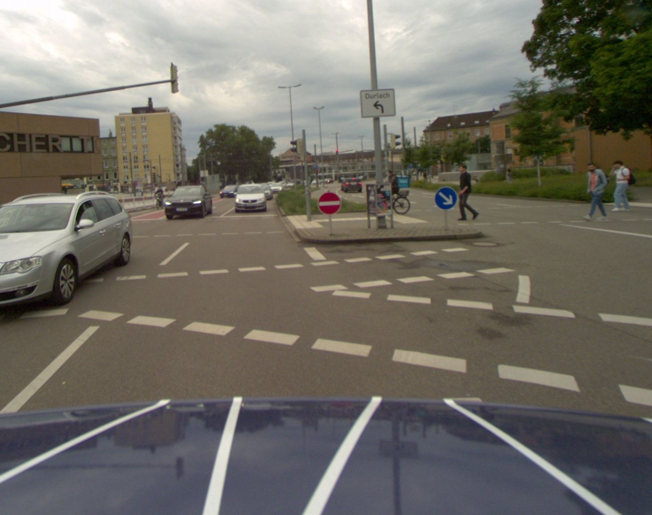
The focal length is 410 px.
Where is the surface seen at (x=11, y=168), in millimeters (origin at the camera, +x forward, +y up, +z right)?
(24371, 5897, -21979)

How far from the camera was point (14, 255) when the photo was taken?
4.58m

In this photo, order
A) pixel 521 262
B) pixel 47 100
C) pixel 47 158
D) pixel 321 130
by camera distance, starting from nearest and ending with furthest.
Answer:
pixel 521 262 < pixel 47 100 < pixel 47 158 < pixel 321 130

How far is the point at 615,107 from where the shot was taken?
2651cm

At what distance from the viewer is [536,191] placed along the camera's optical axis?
86.5 feet

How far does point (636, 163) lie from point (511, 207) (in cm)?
2703

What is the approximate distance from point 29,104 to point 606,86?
27579 millimetres

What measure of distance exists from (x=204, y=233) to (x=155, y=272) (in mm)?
6252

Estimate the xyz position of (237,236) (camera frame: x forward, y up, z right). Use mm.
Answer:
(12888, 648, -2903)

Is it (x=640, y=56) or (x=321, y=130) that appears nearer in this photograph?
(x=640, y=56)

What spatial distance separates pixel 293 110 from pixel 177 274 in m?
40.5

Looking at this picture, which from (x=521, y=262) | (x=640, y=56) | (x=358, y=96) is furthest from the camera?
(x=640, y=56)

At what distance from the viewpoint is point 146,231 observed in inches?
568

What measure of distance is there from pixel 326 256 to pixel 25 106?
13547 millimetres

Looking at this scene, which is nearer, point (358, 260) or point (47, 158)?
point (358, 260)

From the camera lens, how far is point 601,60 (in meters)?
24.3

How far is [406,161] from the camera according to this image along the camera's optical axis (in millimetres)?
67630

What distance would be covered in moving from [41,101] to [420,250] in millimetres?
14427

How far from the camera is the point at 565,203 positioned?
22941 mm

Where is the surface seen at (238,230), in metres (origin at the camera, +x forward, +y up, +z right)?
(14.40, 0.92, -3.19)

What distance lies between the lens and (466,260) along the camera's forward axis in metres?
8.92

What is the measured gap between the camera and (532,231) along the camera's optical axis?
13.0 meters

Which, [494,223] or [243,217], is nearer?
[494,223]
